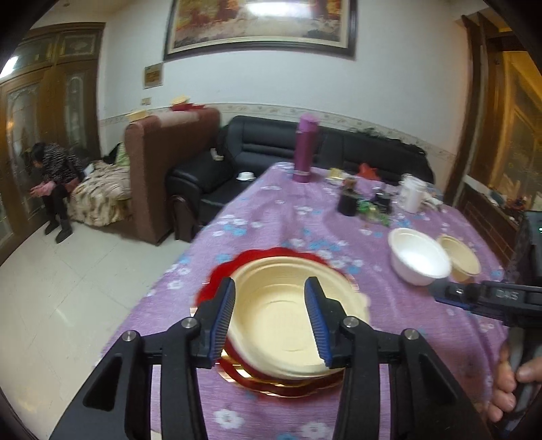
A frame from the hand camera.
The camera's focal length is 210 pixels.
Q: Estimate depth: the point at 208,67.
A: 1508 millimetres
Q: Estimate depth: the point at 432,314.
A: 259 millimetres
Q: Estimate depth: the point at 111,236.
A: 1431 millimetres
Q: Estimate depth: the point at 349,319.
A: 77 millimetres
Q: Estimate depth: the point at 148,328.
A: 205 millimetres
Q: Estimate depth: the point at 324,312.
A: 85 millimetres
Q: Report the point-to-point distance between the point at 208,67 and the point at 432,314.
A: 2286 millimetres
